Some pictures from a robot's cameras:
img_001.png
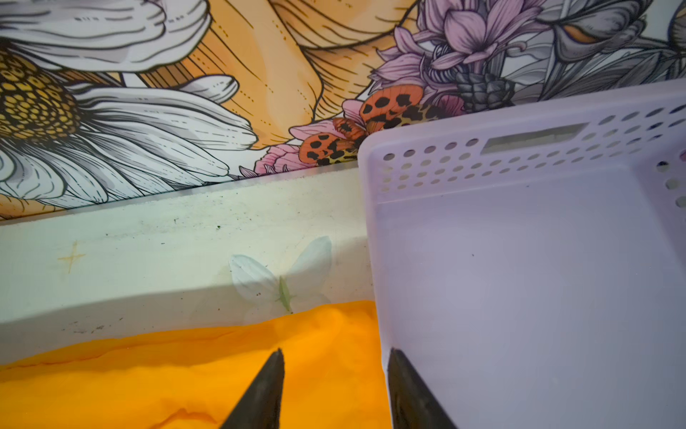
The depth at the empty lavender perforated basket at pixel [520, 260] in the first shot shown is 20 centimetres.
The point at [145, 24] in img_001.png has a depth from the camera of 14 centimetres.
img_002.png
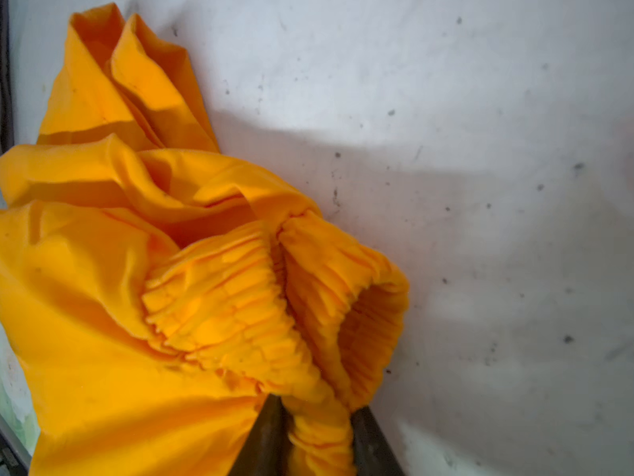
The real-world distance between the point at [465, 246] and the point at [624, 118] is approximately 5 centimetres.
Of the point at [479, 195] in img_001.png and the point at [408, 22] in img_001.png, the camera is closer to the point at [408, 22] in img_001.png.
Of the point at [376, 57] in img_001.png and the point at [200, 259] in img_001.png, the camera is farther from the point at [200, 259] in img_001.png.
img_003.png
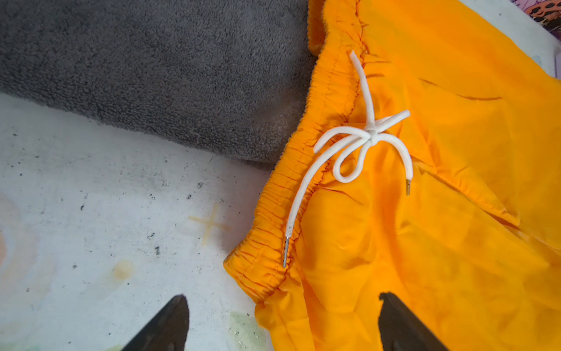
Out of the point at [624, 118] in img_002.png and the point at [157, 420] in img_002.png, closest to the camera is the point at [624, 118] in img_002.png.
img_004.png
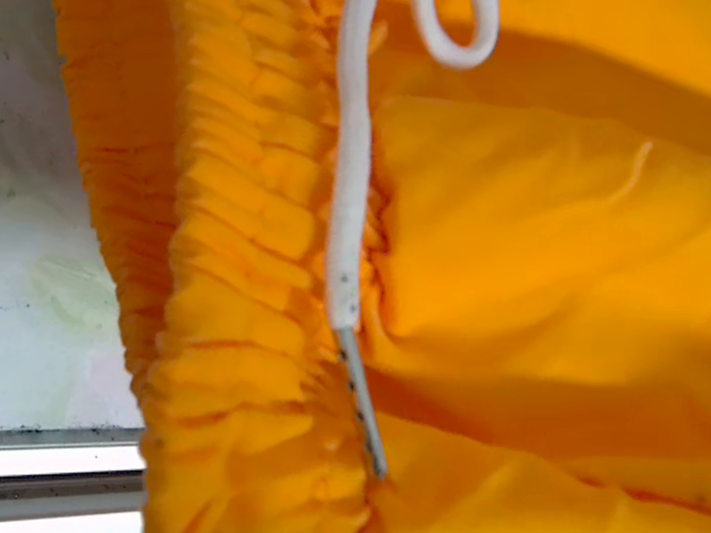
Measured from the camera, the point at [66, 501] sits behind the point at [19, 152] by 3 centimetres.
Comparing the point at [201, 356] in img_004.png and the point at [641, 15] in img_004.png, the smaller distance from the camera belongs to the point at [201, 356] in img_004.png.
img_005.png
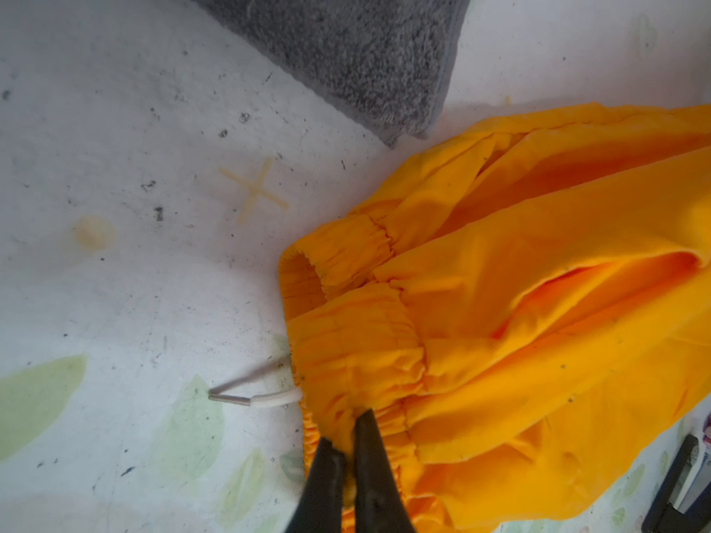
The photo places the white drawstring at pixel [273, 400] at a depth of 15 centimetres.
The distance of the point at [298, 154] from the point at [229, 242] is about 5 centimetres.
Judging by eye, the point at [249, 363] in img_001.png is 19 centimetres from the camera.
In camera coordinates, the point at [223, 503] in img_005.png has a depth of 15 centimetres.
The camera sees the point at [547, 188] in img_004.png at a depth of 13 centimetres.
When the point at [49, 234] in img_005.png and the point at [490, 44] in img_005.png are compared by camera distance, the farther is the point at [490, 44] in img_005.png.
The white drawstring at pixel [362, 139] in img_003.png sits 18 centimetres from the camera.
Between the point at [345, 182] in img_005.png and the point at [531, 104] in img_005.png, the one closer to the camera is the point at [345, 182] in img_005.png.
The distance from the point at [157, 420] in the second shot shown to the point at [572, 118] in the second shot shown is 17 centimetres.
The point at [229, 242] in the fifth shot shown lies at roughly 13 centimetres from the camera.
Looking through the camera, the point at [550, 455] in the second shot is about 8 centimetres away.
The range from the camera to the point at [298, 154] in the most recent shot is 14 centimetres.
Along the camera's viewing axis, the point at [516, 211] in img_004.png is 13 centimetres out.
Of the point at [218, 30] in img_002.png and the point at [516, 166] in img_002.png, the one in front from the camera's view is the point at [516, 166] in img_002.png.
